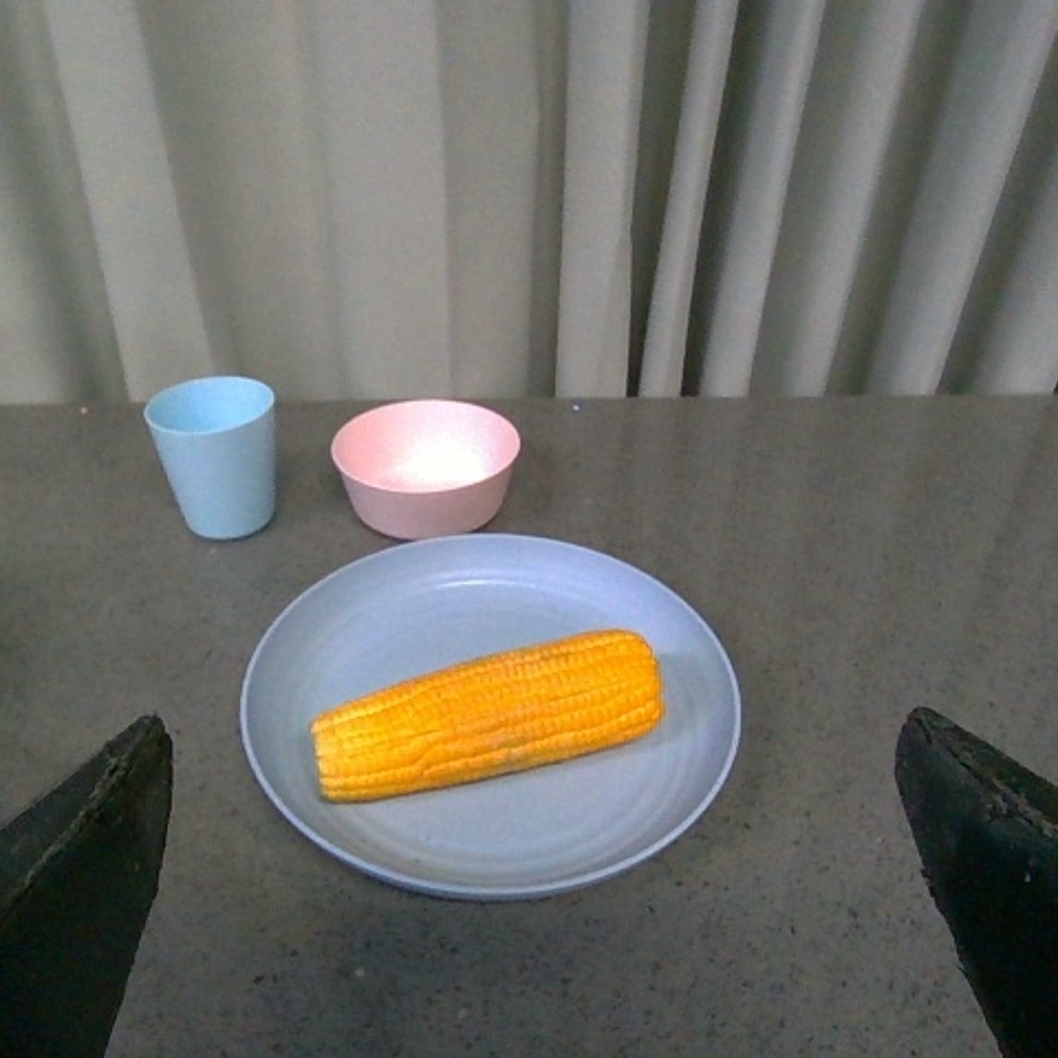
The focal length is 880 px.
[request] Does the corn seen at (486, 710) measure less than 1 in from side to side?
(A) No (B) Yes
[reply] (A) No
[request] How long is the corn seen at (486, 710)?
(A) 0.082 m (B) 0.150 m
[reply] (B) 0.150 m
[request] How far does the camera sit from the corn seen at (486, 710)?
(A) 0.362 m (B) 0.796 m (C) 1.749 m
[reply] (A) 0.362 m
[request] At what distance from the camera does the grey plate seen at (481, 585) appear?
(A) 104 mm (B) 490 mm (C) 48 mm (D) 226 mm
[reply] (B) 490 mm
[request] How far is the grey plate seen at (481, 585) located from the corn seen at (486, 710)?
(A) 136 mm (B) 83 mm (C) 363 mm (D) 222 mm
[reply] (A) 136 mm
